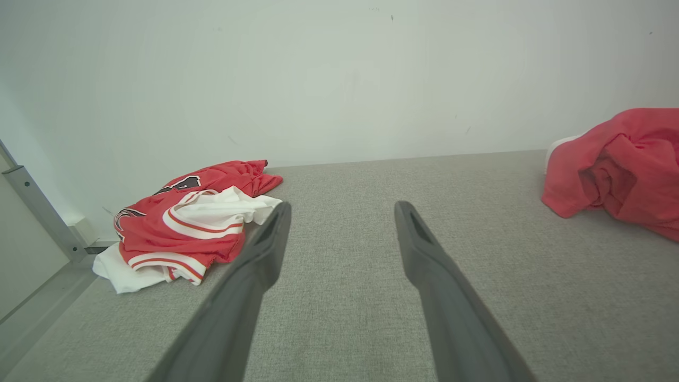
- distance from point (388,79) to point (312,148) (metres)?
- 0.239 metres
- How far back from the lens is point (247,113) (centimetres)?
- 61.6 centimetres
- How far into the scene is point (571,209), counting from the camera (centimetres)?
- 28.0 centimetres
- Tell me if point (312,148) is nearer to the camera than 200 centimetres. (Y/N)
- Y
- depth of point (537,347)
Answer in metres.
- 0.184 metres
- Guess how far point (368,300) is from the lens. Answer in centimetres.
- 22.7 centimetres
